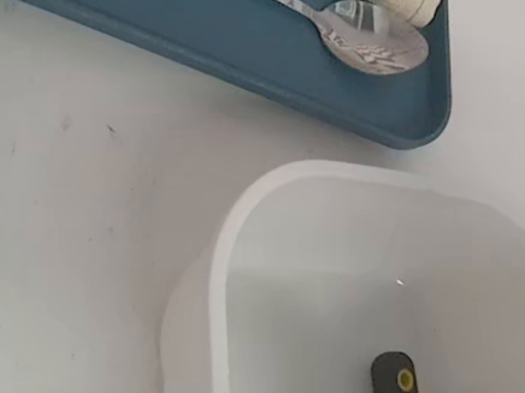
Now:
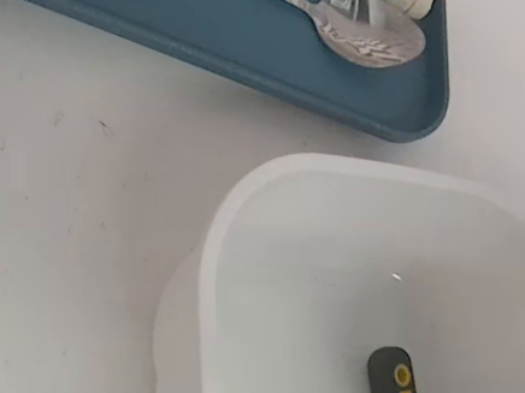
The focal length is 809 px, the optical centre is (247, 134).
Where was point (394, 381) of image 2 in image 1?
[397, 386]
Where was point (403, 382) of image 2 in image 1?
[407, 387]
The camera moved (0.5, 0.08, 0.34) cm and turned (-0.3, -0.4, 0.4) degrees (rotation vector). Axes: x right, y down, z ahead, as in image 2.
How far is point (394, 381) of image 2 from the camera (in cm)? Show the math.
In image 1: (397, 386)
Lens distortion: small, but non-square pixels can throw off triangulation
Depth by eye ≈ 33.3 cm
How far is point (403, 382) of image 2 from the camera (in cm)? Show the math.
In image 1: (407, 387)
Lens distortion: small, but non-square pixels can throw off triangulation
Depth by eye ≈ 33.3 cm
